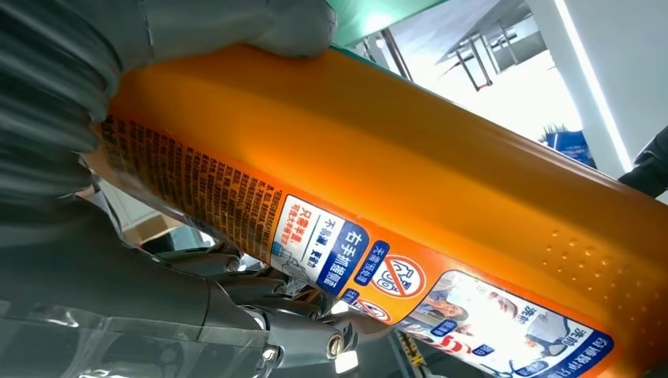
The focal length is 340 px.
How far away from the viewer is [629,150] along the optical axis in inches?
51.74

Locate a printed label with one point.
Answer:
[347, 252]
